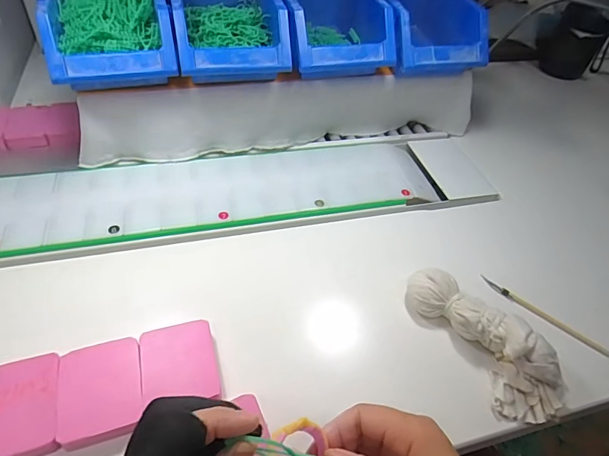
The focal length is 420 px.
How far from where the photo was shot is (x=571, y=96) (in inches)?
34.24

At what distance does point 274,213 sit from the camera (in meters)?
0.482

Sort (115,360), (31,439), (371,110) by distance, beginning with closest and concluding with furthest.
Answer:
(31,439)
(115,360)
(371,110)

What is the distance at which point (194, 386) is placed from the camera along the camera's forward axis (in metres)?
0.335

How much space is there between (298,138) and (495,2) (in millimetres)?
695

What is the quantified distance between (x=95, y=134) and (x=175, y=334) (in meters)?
0.265

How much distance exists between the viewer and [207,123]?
513 mm

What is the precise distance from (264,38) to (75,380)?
0.399 metres

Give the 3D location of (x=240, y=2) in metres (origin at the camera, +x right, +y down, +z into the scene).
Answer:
(-0.084, -0.296, 0.534)

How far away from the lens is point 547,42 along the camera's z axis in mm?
847

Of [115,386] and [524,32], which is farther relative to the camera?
[524,32]

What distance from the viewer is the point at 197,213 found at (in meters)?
0.468

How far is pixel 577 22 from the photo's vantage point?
2.577 feet

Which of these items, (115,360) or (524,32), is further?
(524,32)

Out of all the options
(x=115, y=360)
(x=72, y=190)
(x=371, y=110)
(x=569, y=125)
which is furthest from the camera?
(x=569, y=125)

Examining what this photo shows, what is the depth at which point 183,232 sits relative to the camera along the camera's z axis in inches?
18.01

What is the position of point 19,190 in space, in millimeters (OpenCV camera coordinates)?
(-321, -43, 468)

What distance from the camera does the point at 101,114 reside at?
0.466 metres

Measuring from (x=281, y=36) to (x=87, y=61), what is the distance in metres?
0.204

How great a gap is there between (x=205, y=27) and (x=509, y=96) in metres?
0.637

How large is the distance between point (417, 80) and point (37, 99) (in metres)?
0.552

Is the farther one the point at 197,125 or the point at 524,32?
the point at 524,32

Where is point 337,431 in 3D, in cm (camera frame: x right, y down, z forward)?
(2.1, 12.9, 27.1)
